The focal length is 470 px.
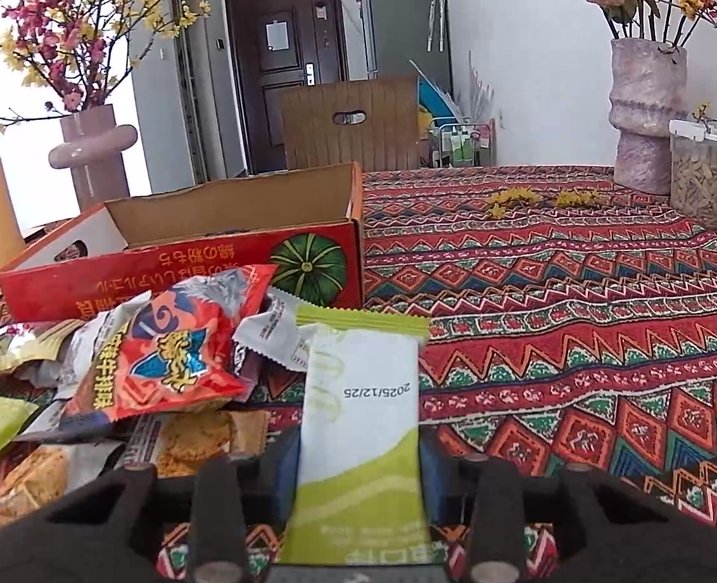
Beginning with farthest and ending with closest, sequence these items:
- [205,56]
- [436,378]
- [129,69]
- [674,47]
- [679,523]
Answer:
[205,56], [129,69], [674,47], [436,378], [679,523]

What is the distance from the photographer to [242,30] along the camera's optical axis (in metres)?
4.196

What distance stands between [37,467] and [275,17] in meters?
4.985

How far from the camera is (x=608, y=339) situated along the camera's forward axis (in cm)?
28.0

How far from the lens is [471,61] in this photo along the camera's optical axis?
226.1 centimetres

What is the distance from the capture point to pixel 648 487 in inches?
6.67

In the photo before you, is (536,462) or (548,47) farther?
(548,47)

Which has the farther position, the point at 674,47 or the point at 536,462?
the point at 674,47

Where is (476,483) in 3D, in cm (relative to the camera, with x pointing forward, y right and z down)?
(9.3, 2.6, 4.1)

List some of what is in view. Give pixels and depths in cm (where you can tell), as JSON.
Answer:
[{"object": "red box", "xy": [206, 261], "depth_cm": 32.3}, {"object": "clear jar", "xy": [706, 172]}, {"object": "green-and-white bar packet", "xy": [361, 413], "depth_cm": 14.1}]

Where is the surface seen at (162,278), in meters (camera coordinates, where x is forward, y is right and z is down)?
(0.328, -0.145, -0.011)

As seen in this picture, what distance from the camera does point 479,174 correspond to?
734mm

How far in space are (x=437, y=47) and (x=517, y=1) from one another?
59.22 inches

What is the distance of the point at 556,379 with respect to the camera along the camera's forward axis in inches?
9.83

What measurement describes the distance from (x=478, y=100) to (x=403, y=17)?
3.325 feet

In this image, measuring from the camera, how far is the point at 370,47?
2.856m

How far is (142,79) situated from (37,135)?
0.790 meters

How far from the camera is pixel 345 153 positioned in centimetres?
129.3
